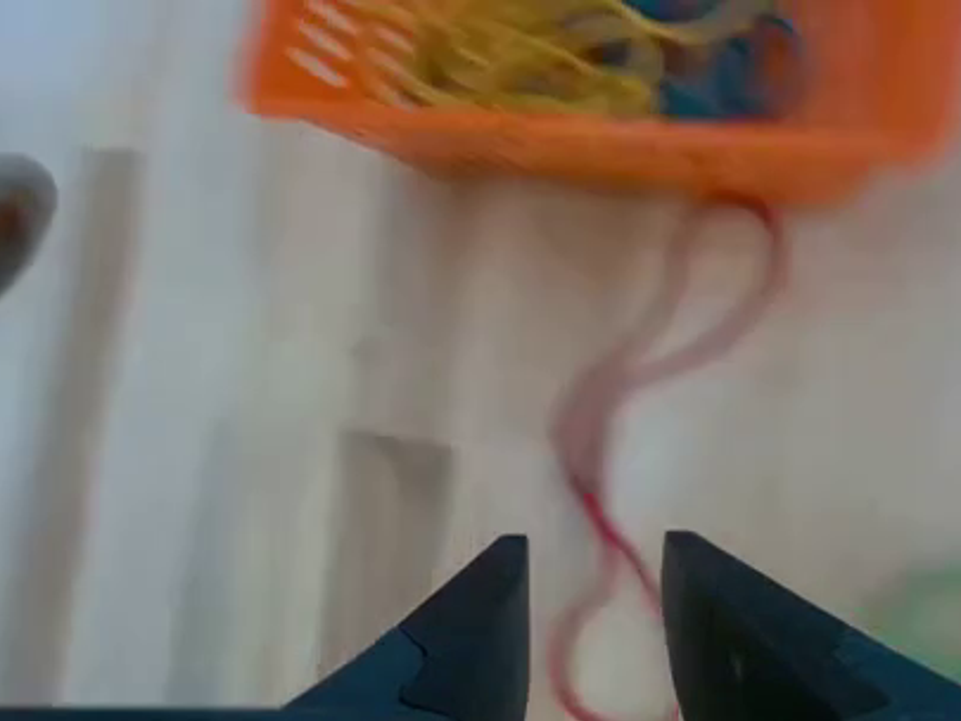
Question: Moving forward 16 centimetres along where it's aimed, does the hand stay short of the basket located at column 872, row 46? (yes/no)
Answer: no

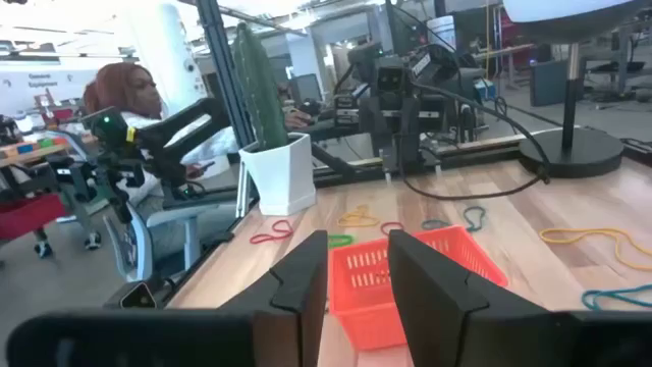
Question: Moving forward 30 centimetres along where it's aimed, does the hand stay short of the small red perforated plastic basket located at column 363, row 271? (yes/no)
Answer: no

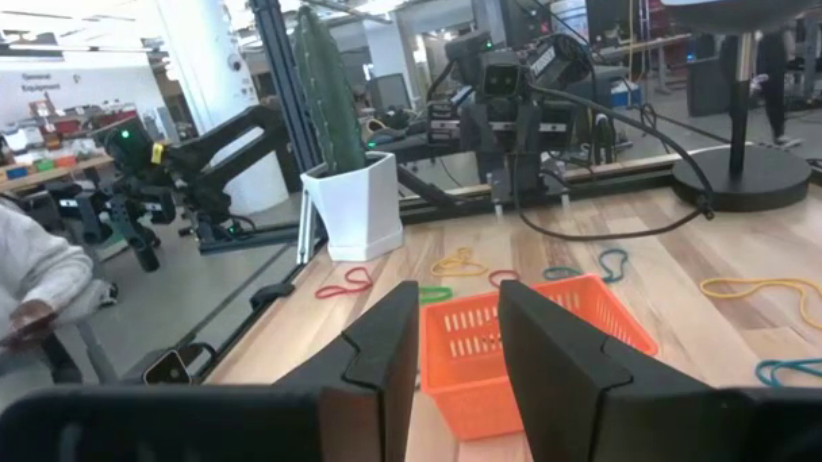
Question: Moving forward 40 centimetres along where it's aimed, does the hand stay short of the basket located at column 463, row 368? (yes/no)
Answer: no

